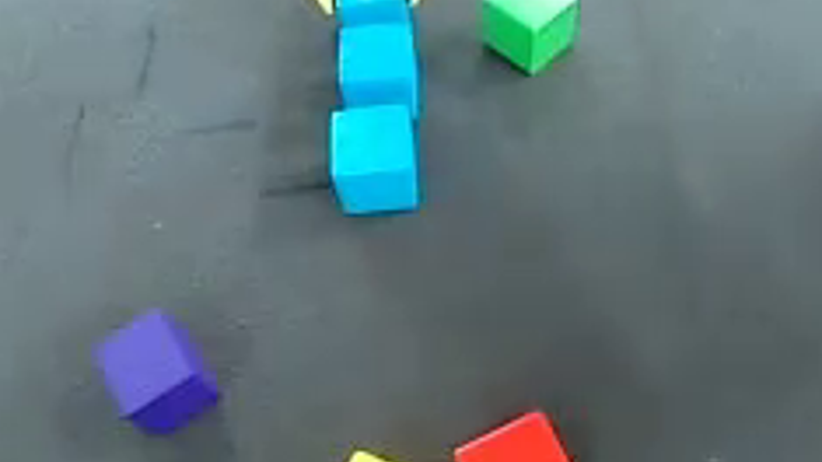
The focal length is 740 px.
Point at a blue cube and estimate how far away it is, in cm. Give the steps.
Pixel: (376, 138)
Endpoints: (374, 106), (374, 211)
Size in the image = 211 - 106 = 105 px
True size ≈ 4.0 cm
Depth = focal length * true size / size in the image = 740 * 4.0 / 105 = 28.2 cm
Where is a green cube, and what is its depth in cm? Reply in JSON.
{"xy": [529, 15], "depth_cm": 30.1}
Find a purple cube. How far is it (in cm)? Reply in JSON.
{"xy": [148, 358], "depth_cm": 23.6}
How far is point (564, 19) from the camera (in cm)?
30.8
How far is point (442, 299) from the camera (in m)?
0.28
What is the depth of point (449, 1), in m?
0.35
